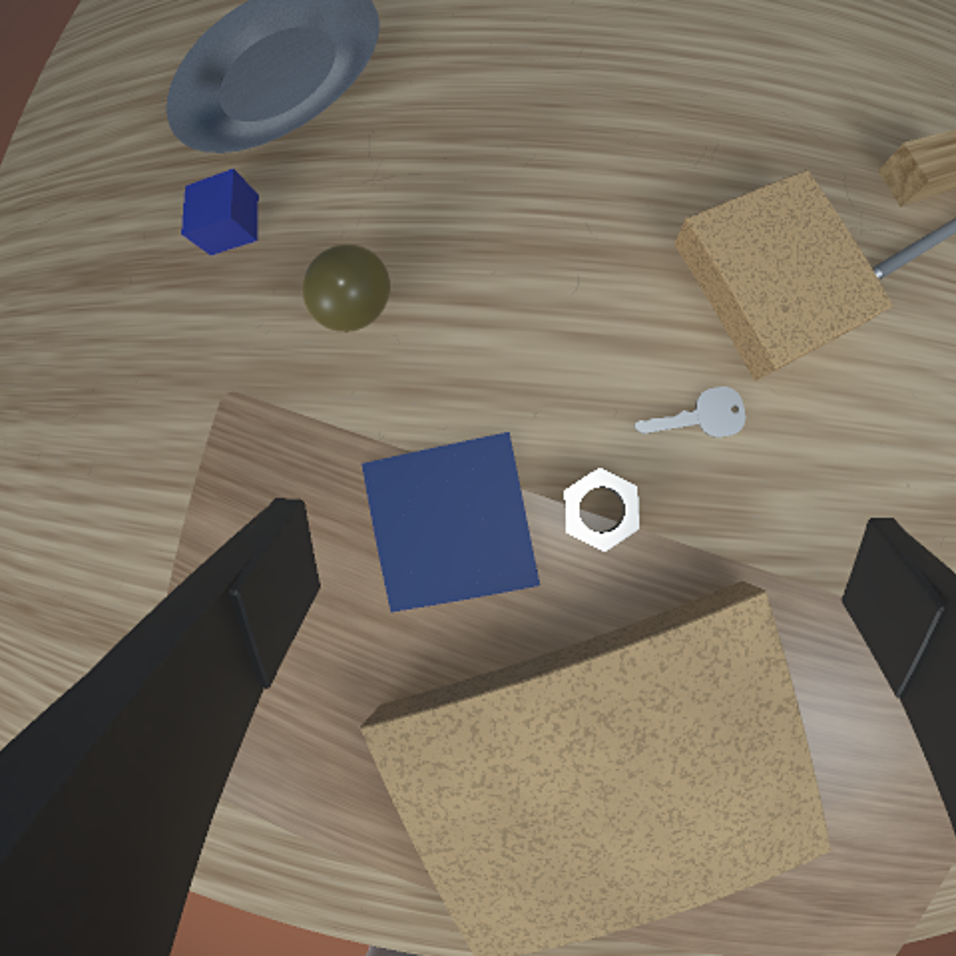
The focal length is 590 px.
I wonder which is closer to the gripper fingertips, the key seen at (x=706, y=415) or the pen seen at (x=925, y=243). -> key
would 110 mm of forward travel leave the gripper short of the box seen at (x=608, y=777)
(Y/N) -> N
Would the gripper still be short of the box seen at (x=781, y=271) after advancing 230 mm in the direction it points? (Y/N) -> N
